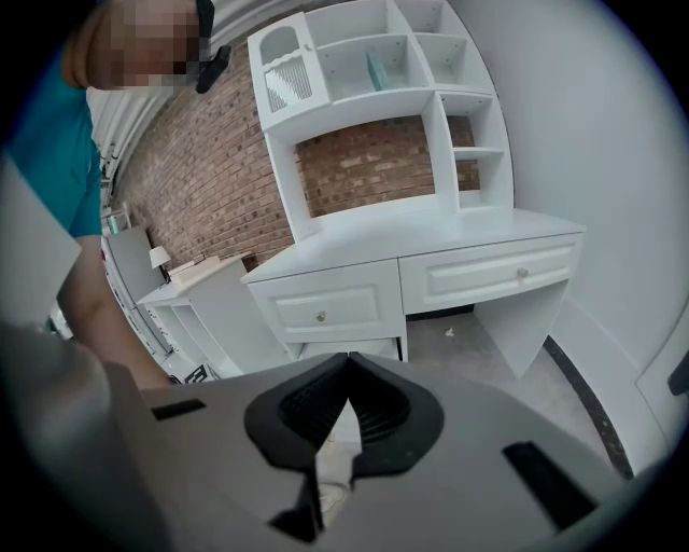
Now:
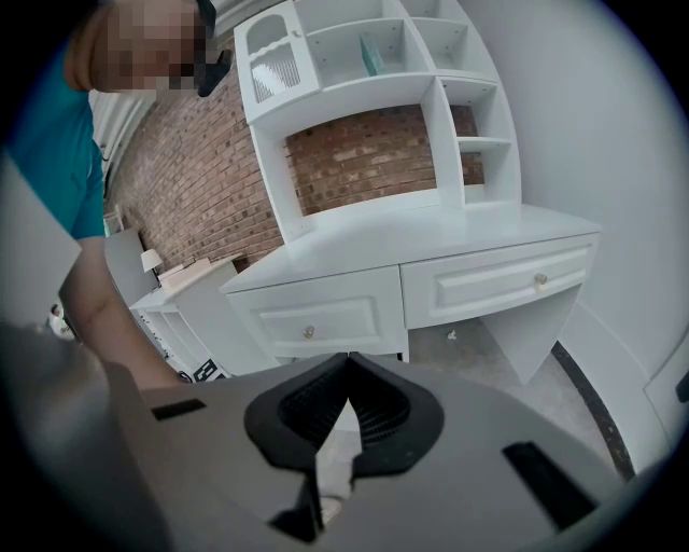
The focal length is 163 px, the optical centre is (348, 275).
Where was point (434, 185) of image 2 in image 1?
[432, 191]
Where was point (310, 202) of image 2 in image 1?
[317, 205]
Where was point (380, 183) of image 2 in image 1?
[382, 189]
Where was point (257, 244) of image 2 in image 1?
[266, 243]
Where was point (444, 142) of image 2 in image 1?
[441, 152]
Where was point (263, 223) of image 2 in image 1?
[272, 224]
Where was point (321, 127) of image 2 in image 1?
[329, 135]
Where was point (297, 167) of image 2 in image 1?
[306, 172]
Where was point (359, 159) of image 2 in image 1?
[363, 165]
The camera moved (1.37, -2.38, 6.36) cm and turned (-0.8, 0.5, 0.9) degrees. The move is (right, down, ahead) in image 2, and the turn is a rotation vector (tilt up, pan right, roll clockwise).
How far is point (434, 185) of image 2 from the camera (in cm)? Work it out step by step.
Match in image 1: (432, 191)
Lens distortion: too large to triangulate
Estimated depth ~ 73.5 cm
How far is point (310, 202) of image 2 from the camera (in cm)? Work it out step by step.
Match in image 1: (317, 205)
Lens distortion: small
With the camera's turn undone = (317, 205) rotated by (0.8, -0.5, -0.9) degrees = (314, 203)
Parallax in x = 314 - 310 = 4 px, too small to triangulate
Estimated depth ~ 85.1 cm
